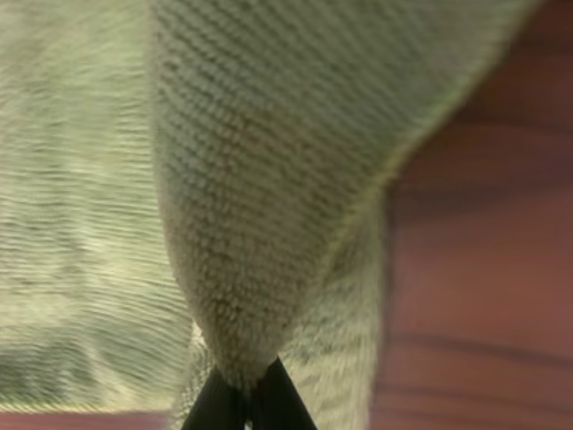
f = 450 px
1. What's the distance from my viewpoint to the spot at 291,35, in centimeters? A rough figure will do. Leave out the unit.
9
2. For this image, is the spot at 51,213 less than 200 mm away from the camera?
yes
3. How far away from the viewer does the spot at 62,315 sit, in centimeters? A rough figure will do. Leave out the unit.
13
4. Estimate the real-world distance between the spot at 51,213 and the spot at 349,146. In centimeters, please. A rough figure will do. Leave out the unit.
8
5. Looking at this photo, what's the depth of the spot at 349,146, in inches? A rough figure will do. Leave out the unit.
4
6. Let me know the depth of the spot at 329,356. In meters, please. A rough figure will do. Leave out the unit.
0.13
